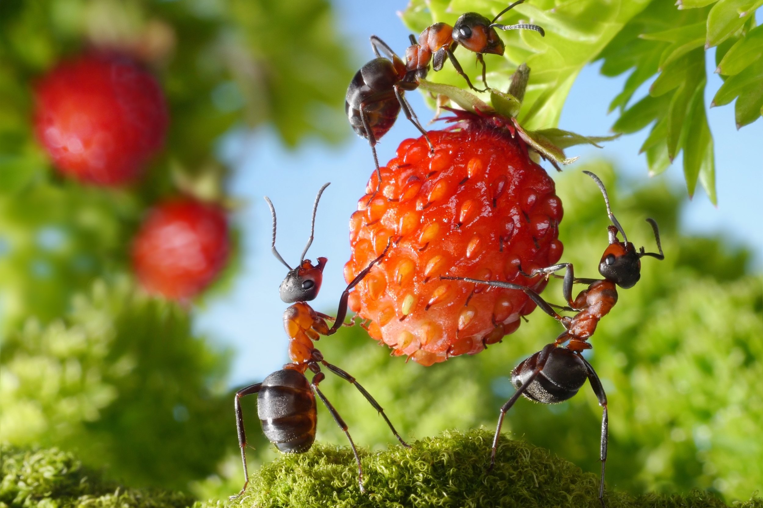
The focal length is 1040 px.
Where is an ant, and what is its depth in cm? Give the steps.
Pixel: (291, 381)
Edge pixels: (243, 493), (325, 184)
Size in the image = sqrt((325 - 243)^2 + (493 - 184)^2) = 320 px
Real size ≈ 1.2 cm
Depth = focal length * real size / size in the image = 1040 * 1.2 / 320 = 3.9 cm
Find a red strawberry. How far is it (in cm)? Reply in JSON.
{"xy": [452, 239], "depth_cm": 4.0}
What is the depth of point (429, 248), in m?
0.040
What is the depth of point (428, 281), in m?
0.040
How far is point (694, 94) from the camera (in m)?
0.044
